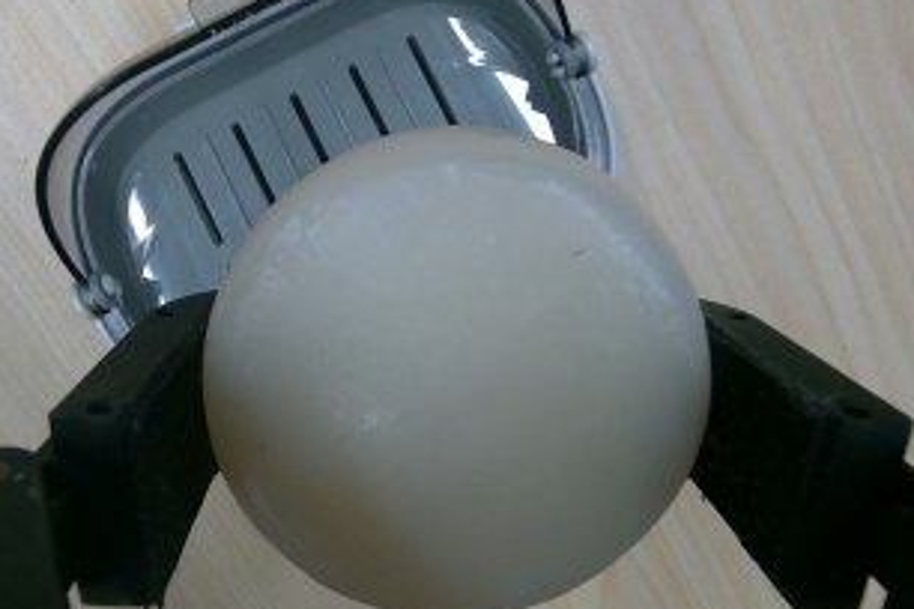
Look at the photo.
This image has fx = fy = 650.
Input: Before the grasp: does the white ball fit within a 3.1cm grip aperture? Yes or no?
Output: No.
